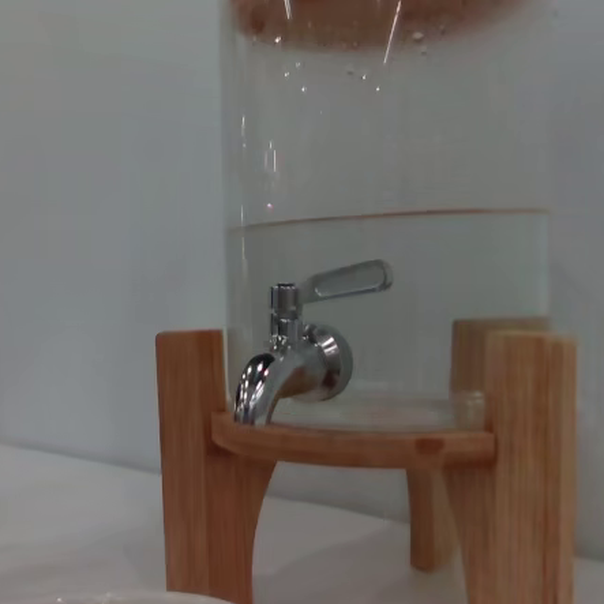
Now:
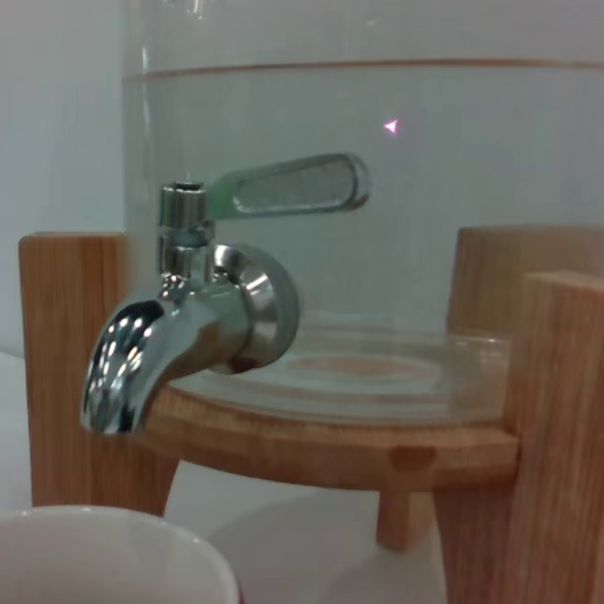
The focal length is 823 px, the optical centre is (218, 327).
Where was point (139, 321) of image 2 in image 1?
[260, 366]
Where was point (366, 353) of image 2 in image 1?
[395, 386]
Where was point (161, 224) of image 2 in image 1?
[271, 307]
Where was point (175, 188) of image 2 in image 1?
[279, 286]
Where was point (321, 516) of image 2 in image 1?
[364, 553]
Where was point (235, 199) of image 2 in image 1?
[316, 290]
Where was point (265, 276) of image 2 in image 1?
[332, 338]
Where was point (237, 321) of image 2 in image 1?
[316, 366]
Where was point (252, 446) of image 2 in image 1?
[328, 446]
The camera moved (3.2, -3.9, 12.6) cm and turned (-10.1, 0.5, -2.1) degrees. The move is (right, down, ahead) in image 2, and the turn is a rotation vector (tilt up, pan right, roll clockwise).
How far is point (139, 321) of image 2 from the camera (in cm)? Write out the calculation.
Same point in image 1: (260, 366)
Lens distortion: small
Corrected for the turn = (260, 366) rotated by (10.1, -0.5, 2.1) degrees = (254, 222)
Shift in x = 254 − 139 = 115 px
Pixels from centre = 254 − 218 = 36 px
Depth = (focal length × move right − pixels from centre × move ahead) ÷ shift = (823 × 3.2 − 36 × 12.6) ÷ 115 = (2633.6 − 453.6) ÷ 115 = 2180 ÷ 115 = 19.0 cm
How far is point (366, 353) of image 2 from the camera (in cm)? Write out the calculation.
Same point in image 1: (395, 386)
Lens distortion: small
Corrected for the turn = (395, 386) rotated by (10.1, -0.5, 2.1) degrees = (388, 247)
Shift in y = 247 − 353 = -106 px
Pixels from centre = 247 − 327 = -80 px
Depth = (focal length × move down − pixels from centre × move ahead) ÷ shift = (823 × (-3.9) − (-80) × 12.6) ÷ (-106) = (-3209.7 − (-1008)) ÷ (-106) = -2201.7 ÷ (-106) = 20.8 cm
